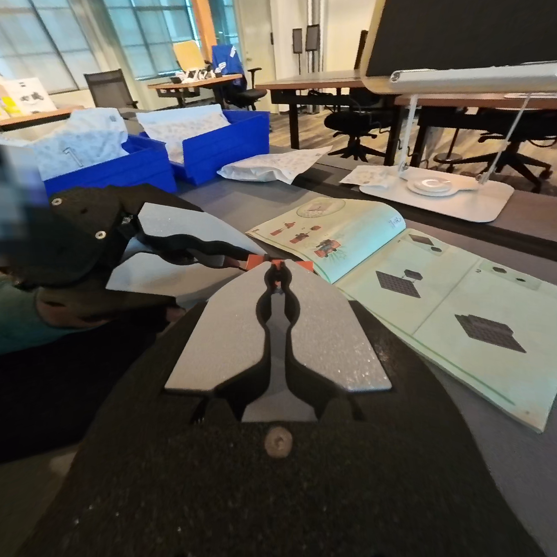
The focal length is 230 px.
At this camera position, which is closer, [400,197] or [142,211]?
[142,211]

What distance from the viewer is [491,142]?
8.306ft

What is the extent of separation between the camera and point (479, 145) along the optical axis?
2.49 metres

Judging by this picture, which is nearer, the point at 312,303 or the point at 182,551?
the point at 182,551

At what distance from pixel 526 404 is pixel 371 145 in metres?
3.33

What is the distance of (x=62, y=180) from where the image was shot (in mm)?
401

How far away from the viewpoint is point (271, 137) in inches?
145.83

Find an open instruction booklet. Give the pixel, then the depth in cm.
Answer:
[422,286], 27.1 cm

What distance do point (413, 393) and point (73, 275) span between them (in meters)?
0.17

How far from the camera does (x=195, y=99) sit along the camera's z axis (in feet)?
16.02

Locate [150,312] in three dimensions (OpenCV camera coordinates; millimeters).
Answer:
(-78, 21, 142)

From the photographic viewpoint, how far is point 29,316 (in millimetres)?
192

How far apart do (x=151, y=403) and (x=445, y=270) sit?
0.33 meters

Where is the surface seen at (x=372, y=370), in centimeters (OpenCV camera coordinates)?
(2.7, 2.7, 6.9)

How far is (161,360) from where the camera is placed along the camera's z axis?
0.234 feet

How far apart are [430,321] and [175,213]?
25.4cm

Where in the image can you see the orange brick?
(253,261)

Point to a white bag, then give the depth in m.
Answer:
[271,168], 0.488 m

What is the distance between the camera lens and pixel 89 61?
481.8 cm

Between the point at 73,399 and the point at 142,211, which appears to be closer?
the point at 142,211
